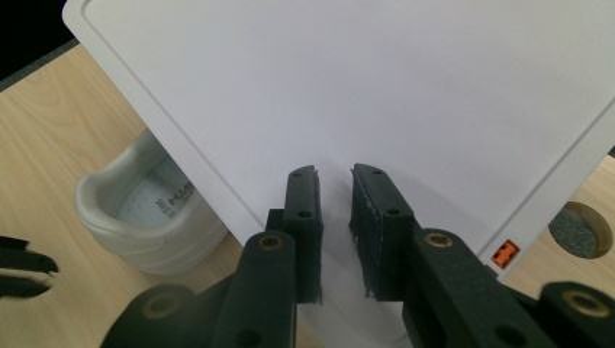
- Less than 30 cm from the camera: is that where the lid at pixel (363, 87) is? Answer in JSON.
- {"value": true}
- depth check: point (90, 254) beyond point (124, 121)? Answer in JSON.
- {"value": false}
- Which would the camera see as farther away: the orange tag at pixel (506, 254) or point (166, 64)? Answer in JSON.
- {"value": "point (166, 64)"}
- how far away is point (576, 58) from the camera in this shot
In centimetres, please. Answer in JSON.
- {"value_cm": 12.5}
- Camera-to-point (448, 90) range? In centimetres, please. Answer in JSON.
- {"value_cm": 12.2}
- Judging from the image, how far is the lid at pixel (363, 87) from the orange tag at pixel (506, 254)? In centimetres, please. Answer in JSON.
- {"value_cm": 7.7}
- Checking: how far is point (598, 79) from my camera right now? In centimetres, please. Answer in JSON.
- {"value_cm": 11.8}
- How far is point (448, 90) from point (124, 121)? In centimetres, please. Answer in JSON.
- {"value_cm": 34.4}
